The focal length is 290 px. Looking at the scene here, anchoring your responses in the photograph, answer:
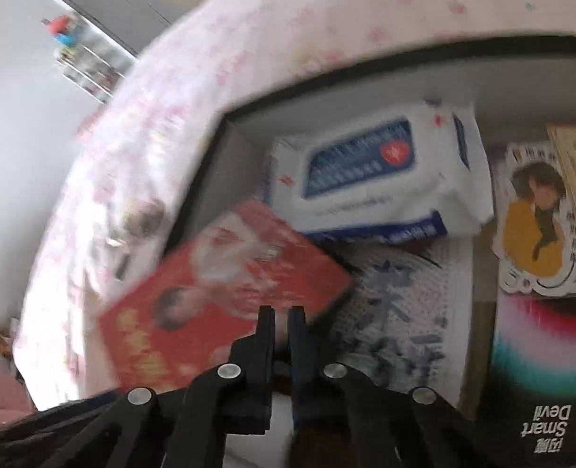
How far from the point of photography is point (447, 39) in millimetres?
117

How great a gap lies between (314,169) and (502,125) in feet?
0.435

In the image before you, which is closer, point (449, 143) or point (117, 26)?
point (449, 143)

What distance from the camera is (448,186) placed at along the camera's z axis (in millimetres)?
120

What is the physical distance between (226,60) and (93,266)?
45.3 cm

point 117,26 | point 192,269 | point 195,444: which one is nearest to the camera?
point 195,444

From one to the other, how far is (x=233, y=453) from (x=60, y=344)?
0.529m

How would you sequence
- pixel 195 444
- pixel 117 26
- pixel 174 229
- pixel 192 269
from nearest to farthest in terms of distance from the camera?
pixel 195 444 → pixel 192 269 → pixel 174 229 → pixel 117 26

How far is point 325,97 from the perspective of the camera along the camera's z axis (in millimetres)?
181

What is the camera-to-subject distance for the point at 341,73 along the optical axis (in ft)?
0.530

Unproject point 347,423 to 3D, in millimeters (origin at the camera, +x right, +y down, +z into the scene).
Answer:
(15, 47, 60)

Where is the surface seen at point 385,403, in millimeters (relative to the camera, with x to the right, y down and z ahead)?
(25, 43, 62)

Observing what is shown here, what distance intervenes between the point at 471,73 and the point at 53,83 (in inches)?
110.51

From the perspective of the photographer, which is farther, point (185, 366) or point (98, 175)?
point (98, 175)

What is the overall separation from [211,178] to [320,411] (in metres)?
0.181

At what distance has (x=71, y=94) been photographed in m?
1.769

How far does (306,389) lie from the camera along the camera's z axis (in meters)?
0.071

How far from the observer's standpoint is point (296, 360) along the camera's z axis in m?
0.080

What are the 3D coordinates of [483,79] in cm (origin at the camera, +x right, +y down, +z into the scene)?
(11.6, -9.1, 12.5)

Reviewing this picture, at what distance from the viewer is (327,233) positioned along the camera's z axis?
0.154 meters

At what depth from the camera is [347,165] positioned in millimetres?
165

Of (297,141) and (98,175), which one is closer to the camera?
(297,141)

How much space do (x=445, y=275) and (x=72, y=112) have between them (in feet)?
9.013
